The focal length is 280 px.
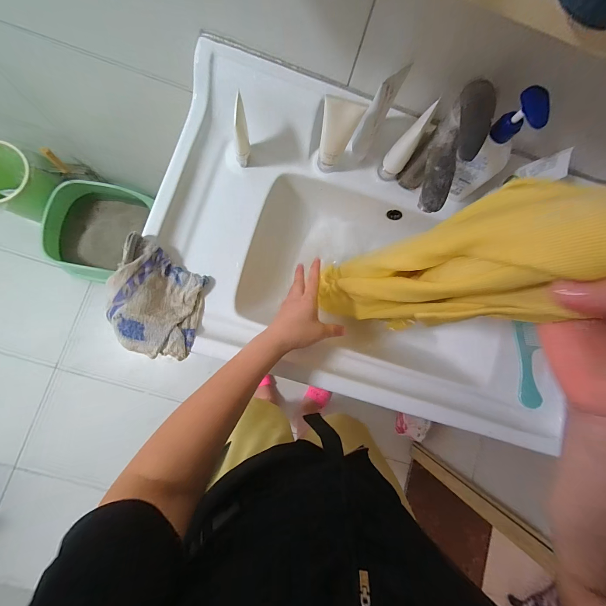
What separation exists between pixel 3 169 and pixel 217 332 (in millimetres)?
1263

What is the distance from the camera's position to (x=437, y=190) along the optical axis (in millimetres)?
383

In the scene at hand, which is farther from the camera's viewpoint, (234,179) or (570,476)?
(234,179)

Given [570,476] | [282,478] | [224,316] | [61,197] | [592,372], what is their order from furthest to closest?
[61,197] > [224,316] > [282,478] > [570,476] > [592,372]

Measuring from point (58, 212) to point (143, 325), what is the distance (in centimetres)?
107.7

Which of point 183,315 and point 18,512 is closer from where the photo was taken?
point 183,315

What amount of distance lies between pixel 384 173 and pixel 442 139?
0.130 metres

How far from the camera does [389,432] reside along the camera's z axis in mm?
1388

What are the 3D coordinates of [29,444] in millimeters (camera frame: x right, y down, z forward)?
(-1122, 580, 1166)

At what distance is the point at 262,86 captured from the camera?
0.462m

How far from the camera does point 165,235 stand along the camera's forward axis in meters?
0.461

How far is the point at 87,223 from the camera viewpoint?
1.234 m

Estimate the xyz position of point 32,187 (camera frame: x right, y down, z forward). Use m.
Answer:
(-1.041, -0.445, 1.091)

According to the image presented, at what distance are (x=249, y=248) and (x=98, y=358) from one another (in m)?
1.064

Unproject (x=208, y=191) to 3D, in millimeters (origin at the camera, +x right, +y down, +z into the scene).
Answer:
(-164, -193, 493)

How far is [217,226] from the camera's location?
0.500 metres

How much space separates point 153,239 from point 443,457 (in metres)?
1.244

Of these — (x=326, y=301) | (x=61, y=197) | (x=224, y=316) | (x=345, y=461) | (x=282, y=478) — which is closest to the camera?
(x=282, y=478)

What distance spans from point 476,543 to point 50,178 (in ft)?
8.003

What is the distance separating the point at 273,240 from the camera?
22.04 inches

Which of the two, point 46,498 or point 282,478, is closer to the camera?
point 282,478

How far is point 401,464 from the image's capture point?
1.351 m

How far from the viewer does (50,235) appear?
3.615 feet
